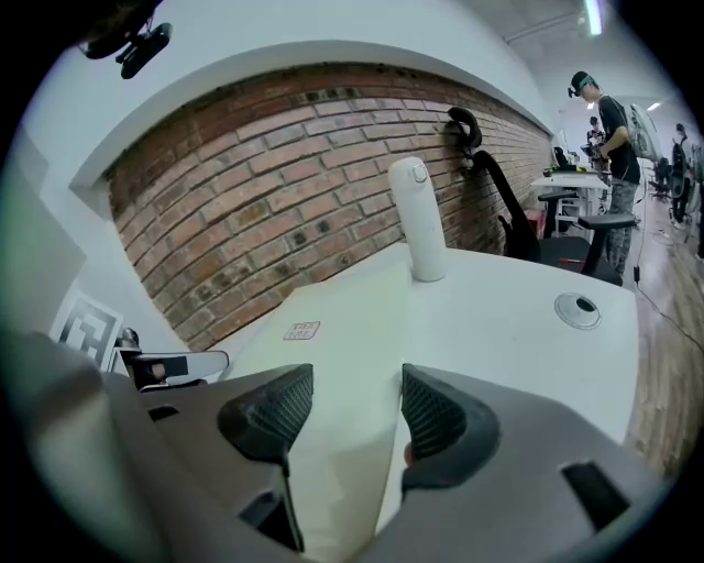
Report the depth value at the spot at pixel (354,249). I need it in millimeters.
545mm

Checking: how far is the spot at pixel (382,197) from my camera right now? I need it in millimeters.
536mm

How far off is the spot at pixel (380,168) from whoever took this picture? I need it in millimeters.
506mm

